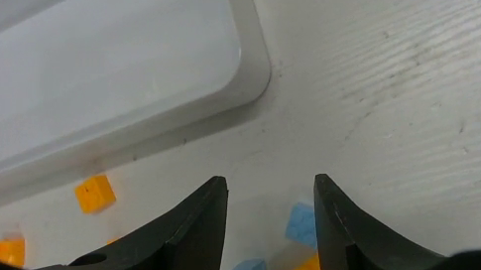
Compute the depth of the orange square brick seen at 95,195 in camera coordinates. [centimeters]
About 20.9 cm.

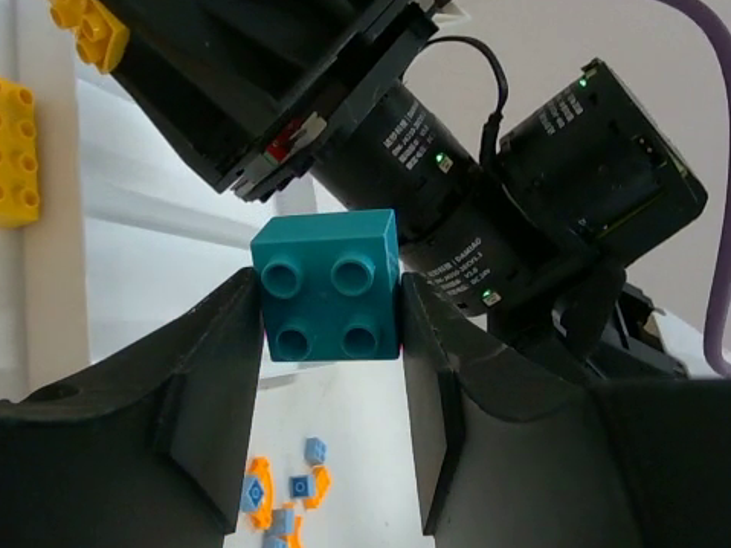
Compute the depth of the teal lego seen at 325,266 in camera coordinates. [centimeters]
About 13.5 cm.

